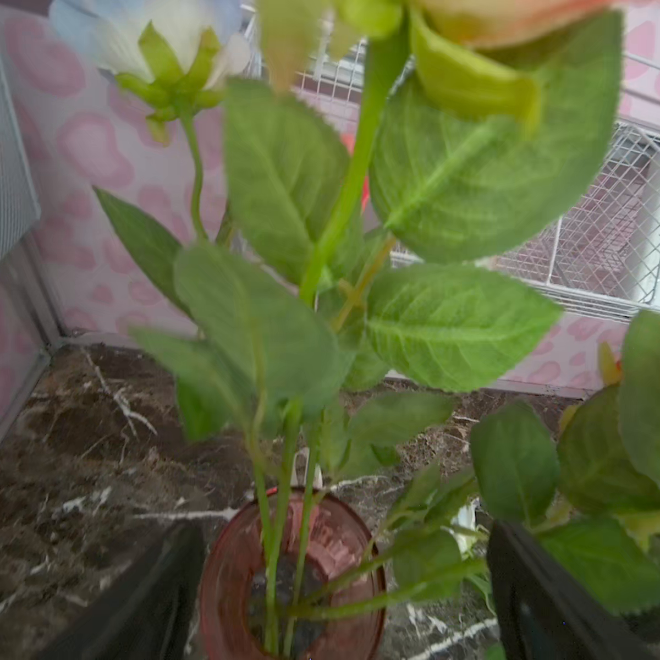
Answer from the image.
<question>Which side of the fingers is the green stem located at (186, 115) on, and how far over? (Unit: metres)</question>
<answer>0.083 metres left.</answer>
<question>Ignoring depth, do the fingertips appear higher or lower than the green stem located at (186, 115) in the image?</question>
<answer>Lower.</answer>
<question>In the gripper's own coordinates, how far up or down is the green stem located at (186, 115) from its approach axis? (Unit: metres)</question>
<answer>0.094 metres up.</answer>
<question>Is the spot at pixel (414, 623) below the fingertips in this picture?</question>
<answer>Yes.</answer>
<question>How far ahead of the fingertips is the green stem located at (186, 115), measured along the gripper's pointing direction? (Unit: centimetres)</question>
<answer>15.9 centimetres.</answer>
